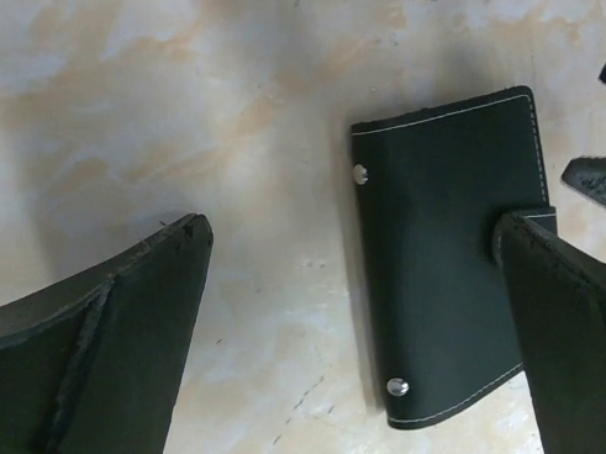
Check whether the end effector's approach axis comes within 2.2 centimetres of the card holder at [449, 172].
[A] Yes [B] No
[B] No
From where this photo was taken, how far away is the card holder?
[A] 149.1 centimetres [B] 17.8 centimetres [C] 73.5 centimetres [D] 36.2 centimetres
[B] 17.8 centimetres
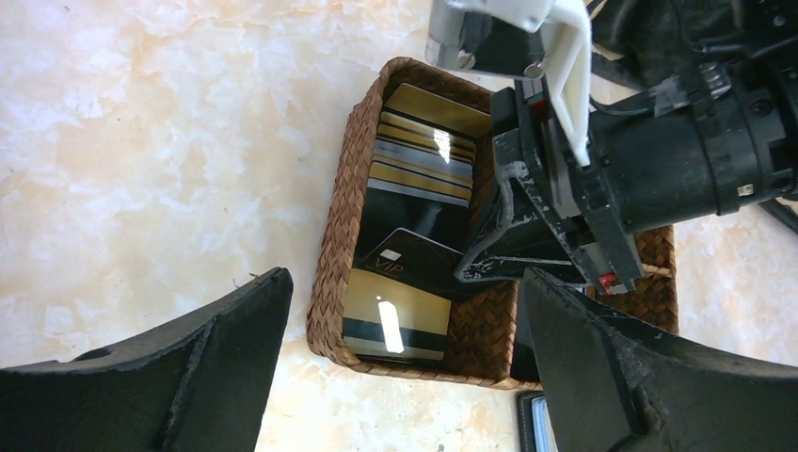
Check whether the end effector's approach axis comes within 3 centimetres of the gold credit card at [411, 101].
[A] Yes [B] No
[B] No
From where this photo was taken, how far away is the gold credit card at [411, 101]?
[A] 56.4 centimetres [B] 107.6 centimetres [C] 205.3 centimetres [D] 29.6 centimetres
[D] 29.6 centimetres
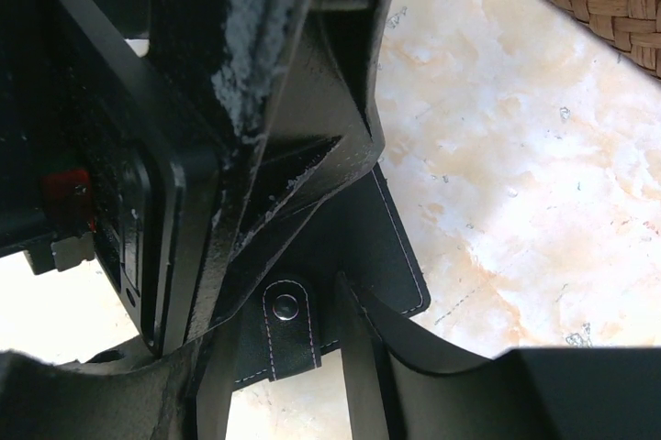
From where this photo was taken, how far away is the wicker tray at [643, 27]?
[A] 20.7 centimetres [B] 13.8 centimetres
[B] 13.8 centimetres
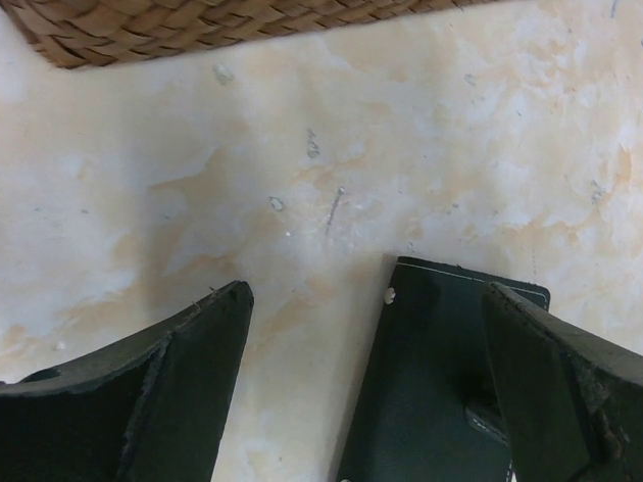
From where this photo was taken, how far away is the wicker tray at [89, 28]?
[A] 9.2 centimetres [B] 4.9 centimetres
[A] 9.2 centimetres
